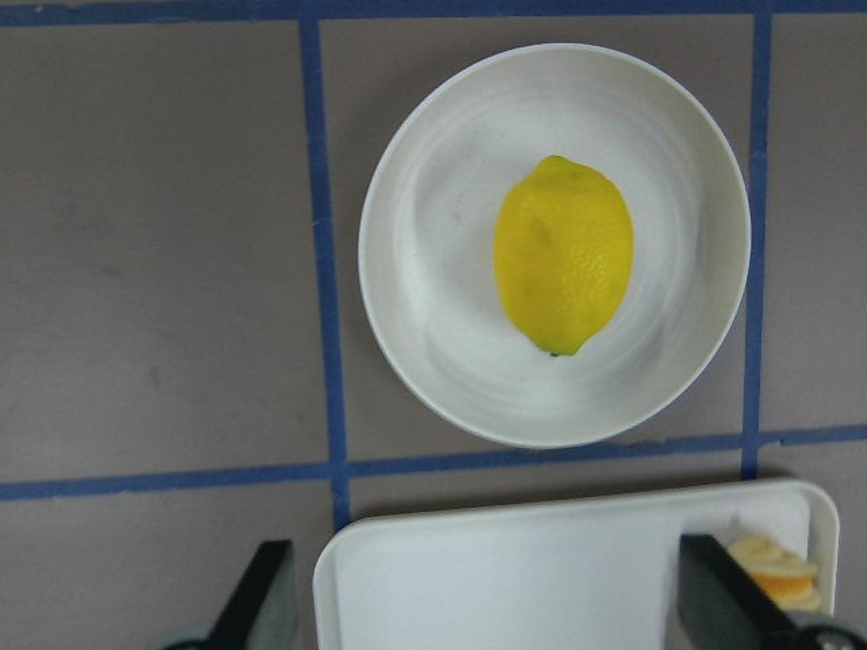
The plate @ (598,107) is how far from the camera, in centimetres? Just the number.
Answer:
32.0
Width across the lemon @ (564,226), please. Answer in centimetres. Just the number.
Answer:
6.2
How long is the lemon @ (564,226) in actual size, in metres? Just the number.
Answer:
0.090
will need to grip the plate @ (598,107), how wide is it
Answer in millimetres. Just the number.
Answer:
197
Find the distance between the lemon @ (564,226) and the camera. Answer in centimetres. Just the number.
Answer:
27.0
